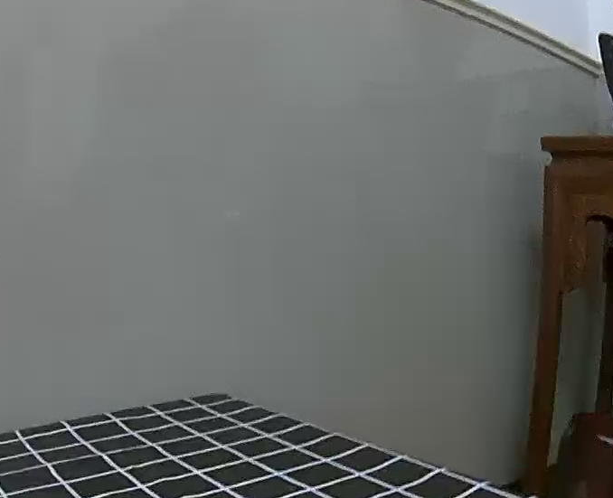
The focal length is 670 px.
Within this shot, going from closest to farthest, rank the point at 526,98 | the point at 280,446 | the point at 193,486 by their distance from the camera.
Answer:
the point at 193,486
the point at 280,446
the point at 526,98

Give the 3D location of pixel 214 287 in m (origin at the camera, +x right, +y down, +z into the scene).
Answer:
(-0.097, 0.041, 0.718)

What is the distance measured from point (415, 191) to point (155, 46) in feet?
1.342

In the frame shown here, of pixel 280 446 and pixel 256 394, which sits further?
pixel 256 394

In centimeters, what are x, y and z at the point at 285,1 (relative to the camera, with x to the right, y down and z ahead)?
(-2.2, -30.3, 78.4)

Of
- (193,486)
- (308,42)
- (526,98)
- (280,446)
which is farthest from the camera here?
(526,98)

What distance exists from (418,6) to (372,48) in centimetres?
13.0

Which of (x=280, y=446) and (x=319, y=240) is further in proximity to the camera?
(x=319, y=240)

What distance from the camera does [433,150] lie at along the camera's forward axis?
94.8cm

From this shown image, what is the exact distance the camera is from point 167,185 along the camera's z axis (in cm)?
68.4

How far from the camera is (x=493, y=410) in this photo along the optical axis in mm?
1046

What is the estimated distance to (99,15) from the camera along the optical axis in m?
0.637

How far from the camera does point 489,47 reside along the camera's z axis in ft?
3.418

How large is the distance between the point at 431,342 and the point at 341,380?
0.175 metres

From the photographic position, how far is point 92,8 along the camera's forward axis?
0.633 meters

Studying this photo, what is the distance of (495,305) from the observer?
1.042m

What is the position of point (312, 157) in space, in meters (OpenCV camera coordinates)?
(0.008, -0.110, 0.807)

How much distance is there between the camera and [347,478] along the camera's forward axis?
46.3 centimetres

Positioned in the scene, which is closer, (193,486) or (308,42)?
(193,486)

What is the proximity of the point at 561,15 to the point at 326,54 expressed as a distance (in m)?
0.664

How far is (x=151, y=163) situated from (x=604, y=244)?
805mm

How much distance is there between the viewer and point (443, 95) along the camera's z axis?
96.6cm

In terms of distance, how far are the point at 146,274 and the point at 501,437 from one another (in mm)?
687
